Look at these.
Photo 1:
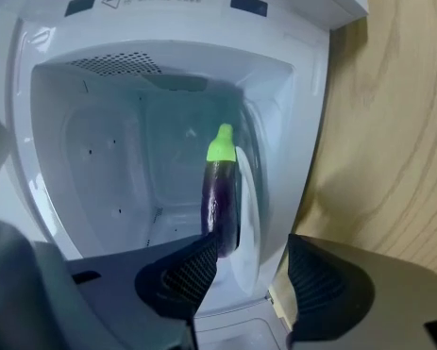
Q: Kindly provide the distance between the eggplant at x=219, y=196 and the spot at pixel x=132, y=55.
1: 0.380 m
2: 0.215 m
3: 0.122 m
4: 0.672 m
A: 3: 0.122 m
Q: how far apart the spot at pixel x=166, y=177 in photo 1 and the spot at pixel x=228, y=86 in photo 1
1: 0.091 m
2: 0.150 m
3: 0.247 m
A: 3: 0.247 m
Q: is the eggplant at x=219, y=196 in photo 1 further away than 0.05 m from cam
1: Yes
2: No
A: 1: Yes
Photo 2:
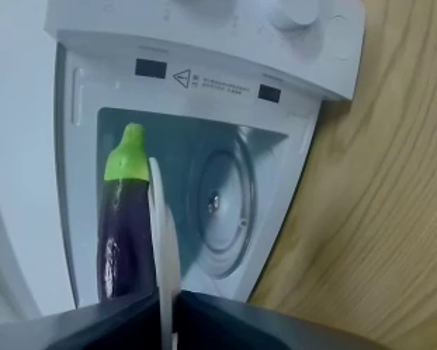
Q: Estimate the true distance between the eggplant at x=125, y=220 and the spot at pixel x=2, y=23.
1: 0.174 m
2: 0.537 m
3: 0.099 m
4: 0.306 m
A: 2: 0.537 m
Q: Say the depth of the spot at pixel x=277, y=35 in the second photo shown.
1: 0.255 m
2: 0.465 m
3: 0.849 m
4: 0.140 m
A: 4: 0.140 m
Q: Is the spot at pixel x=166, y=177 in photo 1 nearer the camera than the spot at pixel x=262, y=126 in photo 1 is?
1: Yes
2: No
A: 2: No
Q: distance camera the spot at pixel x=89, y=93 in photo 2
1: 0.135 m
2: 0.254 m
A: 1: 0.135 m
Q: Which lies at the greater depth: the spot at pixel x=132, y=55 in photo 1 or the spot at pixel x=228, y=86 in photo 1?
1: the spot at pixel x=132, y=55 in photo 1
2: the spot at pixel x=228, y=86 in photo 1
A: 2: the spot at pixel x=228, y=86 in photo 1
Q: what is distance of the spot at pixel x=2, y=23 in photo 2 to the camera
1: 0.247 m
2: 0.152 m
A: 1: 0.247 m
